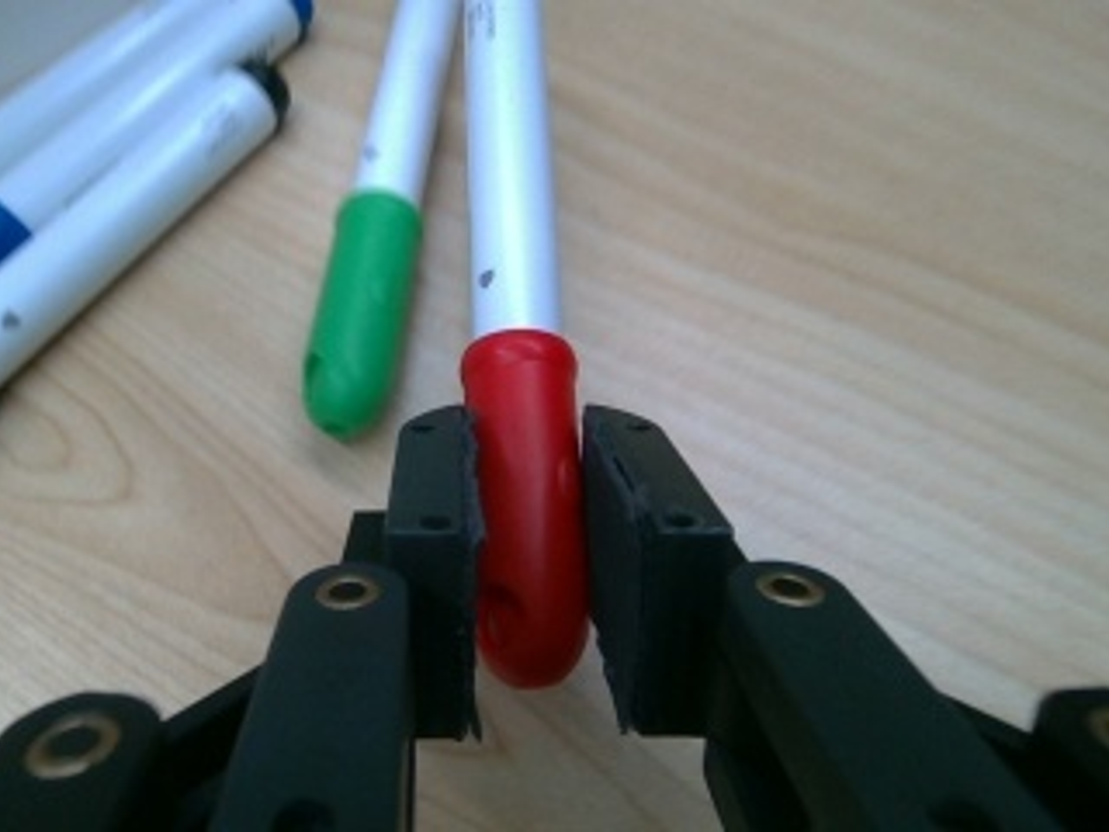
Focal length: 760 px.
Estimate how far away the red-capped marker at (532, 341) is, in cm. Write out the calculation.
Physical span ≈ 1.3 cm
Edge pixels: (474, 345), (564, 339)
Span in pixels = sqrt((564 - 474)^2 + (345 - 339)^2) = 90 px
Depth = focal length * physical span / span in pixels = 760 * 1.3 / 90 = 11.0 cm
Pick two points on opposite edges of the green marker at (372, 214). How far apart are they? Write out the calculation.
Physical span ≈ 1.6 cm
Edge pixels: (342, 208), (420, 224)
Span in pixels = sqrt((420 - 342)^2 + (224 - 208)^2) = 80 px
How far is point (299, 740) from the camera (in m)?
0.05
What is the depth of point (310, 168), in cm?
16.7
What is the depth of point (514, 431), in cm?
9.7
